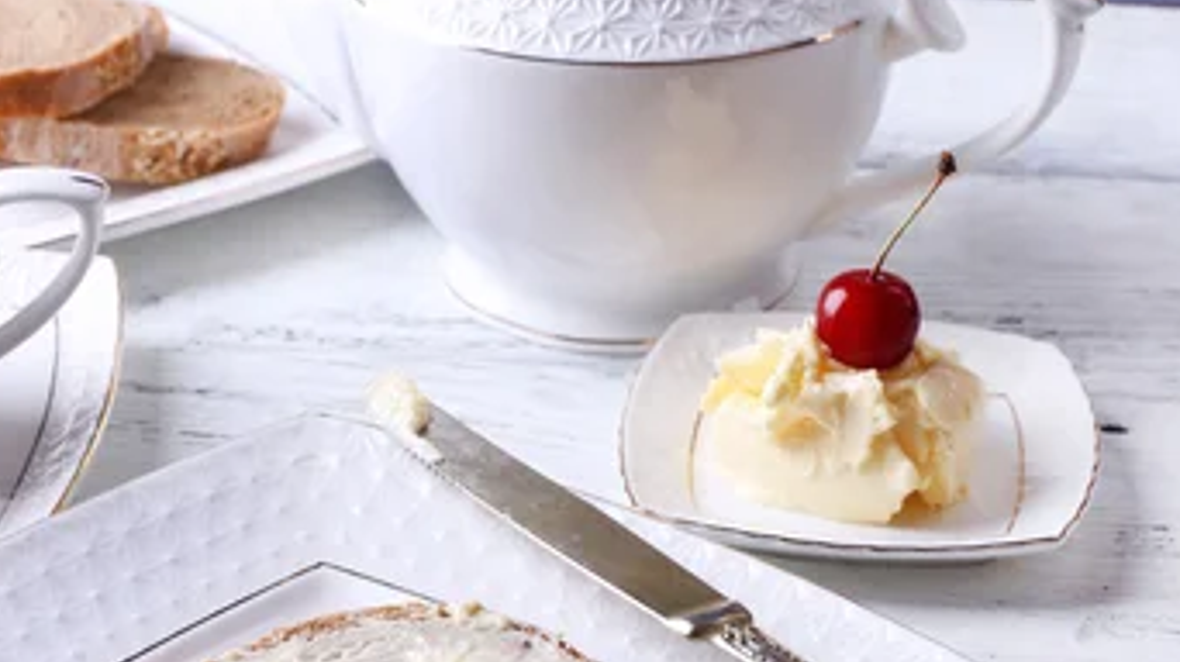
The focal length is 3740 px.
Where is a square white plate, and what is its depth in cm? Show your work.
Position in the image: (971, 532)
Opposite edges: (622, 439), (1095, 463)
Size in the image = √((1095 − 622)² + (463 − 439)²) = 474 px
True size ≈ 11.8 cm
Distance = focal length × true size / size in the image = 3740 × 11.8 / 474 = 93.1 cm
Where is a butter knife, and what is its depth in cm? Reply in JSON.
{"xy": [729, 625], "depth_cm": 81.3}
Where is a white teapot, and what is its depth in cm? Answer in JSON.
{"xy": [626, 43], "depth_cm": 94.2}
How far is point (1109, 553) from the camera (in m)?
0.912
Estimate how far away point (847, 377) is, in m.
0.906
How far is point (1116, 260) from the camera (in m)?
1.072
